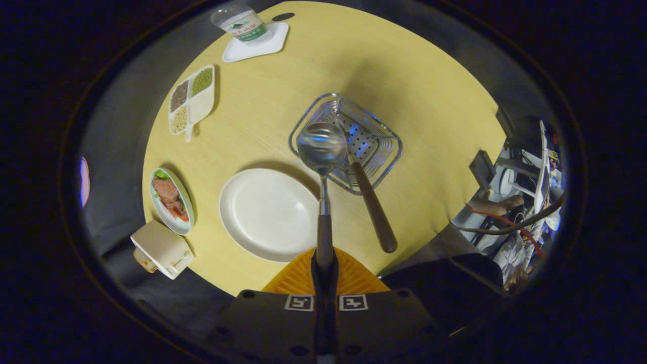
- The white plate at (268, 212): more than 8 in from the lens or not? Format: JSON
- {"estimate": true}
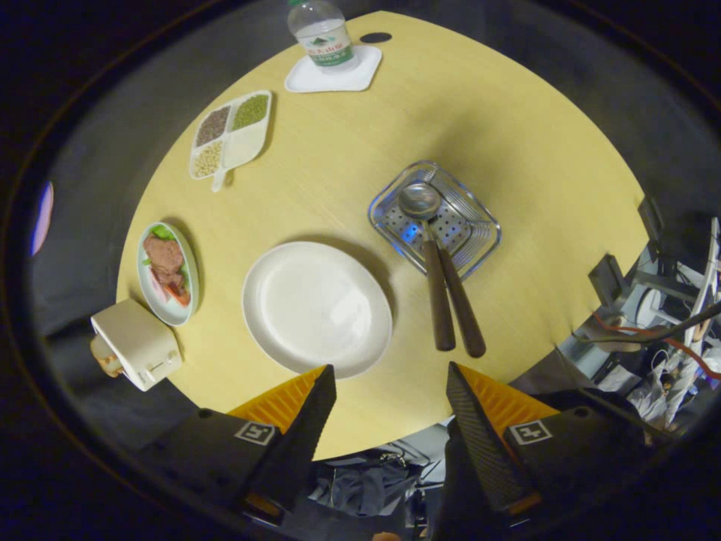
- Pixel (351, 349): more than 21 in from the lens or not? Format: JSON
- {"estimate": false}
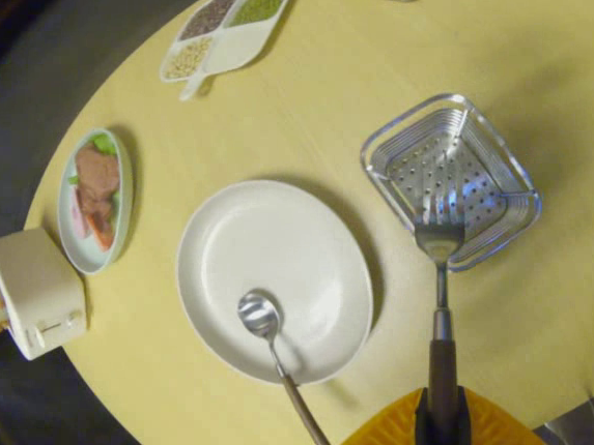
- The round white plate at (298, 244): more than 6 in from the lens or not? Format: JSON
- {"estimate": true}
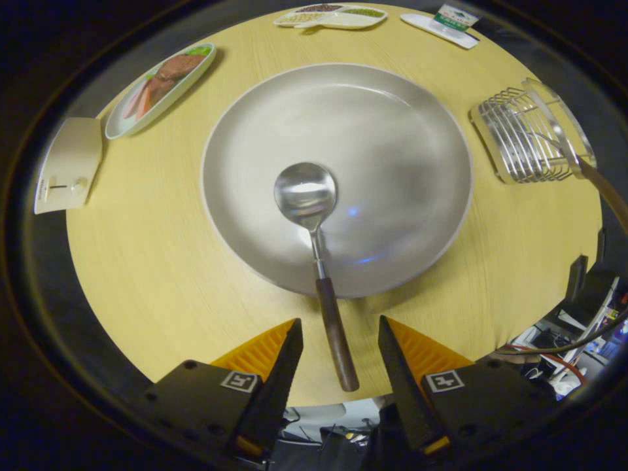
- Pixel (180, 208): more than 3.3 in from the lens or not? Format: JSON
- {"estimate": true}
